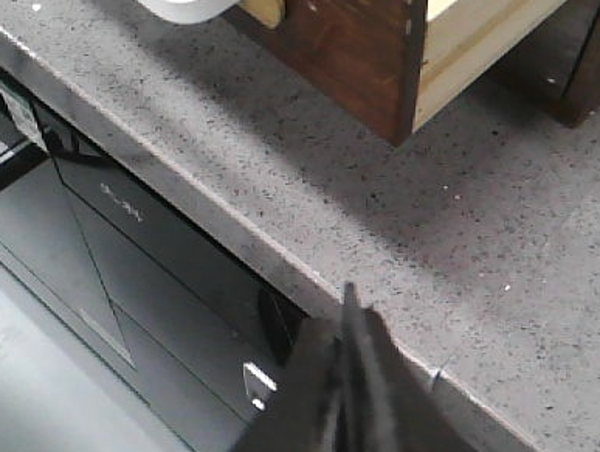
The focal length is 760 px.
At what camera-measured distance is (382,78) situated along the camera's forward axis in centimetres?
25.8

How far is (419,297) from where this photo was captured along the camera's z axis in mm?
373

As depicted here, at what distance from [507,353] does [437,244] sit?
6.4 cm

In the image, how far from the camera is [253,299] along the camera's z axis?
1.714 ft

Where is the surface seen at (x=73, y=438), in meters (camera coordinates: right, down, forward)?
(-0.347, 0.324, 1.228)

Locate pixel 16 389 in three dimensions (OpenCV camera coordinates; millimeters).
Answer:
(-450, 257, 1270)

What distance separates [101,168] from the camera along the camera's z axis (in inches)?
22.29

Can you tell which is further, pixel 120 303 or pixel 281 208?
pixel 120 303

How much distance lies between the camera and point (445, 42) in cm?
25.6

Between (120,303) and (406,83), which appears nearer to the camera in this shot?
(406,83)

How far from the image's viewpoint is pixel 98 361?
1.297 metres

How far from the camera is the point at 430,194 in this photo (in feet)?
1.330

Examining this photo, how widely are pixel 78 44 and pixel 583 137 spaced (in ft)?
1.001

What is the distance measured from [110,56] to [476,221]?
9.37 inches

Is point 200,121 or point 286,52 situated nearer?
point 286,52

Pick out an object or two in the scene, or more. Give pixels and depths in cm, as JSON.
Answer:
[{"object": "dark brown wooden drawer", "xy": [351, 5], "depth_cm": 24.4}]

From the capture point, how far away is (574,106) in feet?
1.367

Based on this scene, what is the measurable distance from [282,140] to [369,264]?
3.58 inches
